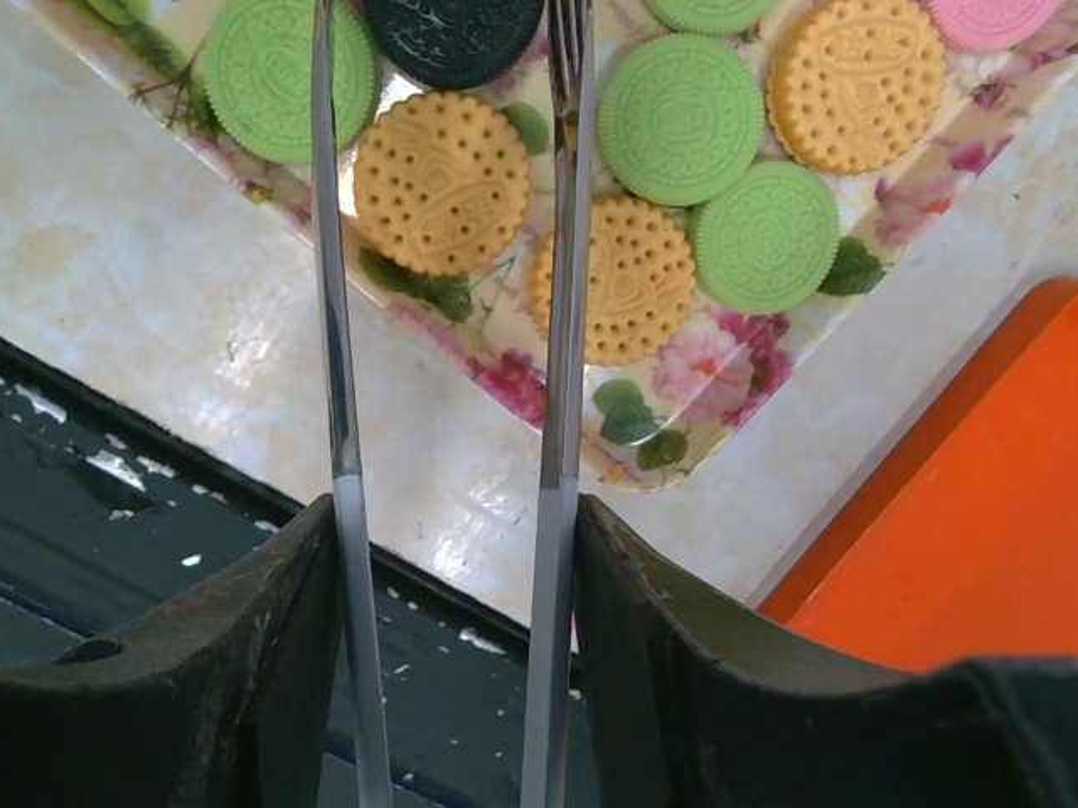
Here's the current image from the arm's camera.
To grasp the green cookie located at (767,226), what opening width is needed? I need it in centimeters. 4.5 cm
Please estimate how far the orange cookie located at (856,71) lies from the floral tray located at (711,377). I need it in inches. 3.7 in
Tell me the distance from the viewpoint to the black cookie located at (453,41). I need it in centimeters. 18.7 cm
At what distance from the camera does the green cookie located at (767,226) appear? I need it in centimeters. 20.8 cm
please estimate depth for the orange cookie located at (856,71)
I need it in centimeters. 19.7 cm
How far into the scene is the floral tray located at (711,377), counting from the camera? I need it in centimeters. 22.9 cm
